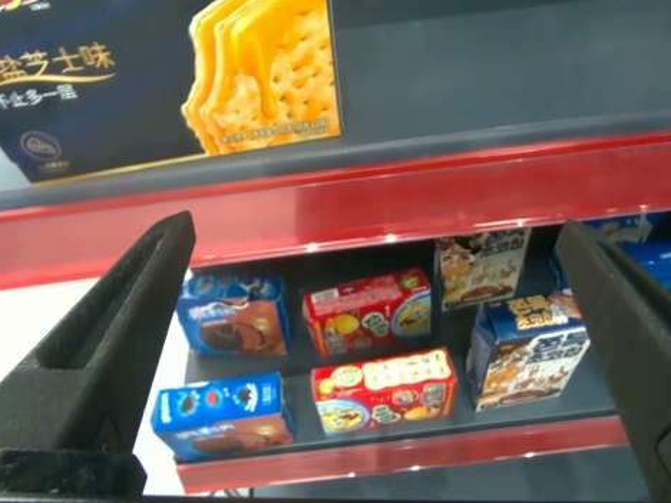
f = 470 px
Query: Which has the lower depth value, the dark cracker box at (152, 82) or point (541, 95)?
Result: The dark cracker box at (152, 82)
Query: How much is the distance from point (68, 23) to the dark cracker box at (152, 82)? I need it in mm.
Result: Roughly 36 mm
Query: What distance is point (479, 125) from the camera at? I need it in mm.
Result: Roughly 233 mm
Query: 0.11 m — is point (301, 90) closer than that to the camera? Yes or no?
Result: No
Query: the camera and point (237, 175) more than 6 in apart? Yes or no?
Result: Yes
